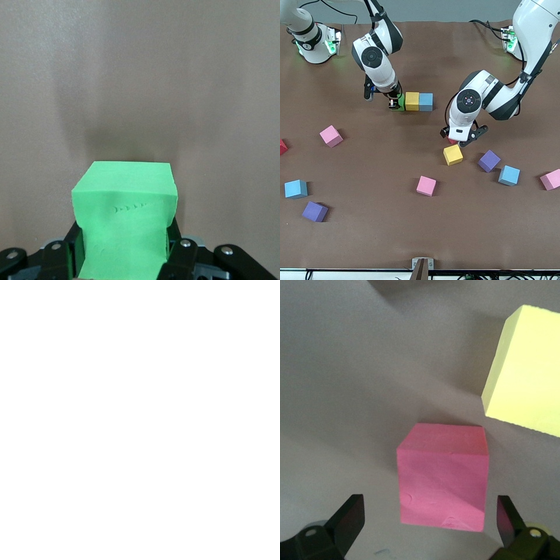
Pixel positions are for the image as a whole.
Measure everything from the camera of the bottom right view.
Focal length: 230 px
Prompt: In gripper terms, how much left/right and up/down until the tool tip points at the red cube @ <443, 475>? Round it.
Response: You'd go 1 centimetre right and 3 centimetres up.

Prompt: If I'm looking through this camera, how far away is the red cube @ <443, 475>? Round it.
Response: Roughly 15 centimetres.

